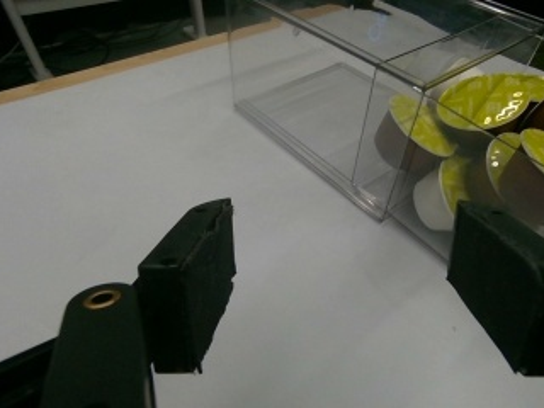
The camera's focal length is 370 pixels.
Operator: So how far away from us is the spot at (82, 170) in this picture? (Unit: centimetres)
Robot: I'd estimate 31.3 centimetres.
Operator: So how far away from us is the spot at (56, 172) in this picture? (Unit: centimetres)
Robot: I'd estimate 30.4 centimetres.
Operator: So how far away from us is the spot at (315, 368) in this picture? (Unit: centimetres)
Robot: I'd estimate 23.3 centimetres.
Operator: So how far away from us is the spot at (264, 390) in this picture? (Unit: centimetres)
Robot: I'd estimate 21.4 centimetres.
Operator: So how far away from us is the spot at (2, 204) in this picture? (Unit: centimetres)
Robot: I'd estimate 26.7 centimetres.
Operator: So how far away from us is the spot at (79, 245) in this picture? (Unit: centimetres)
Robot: I'd estimate 25.7 centimetres.
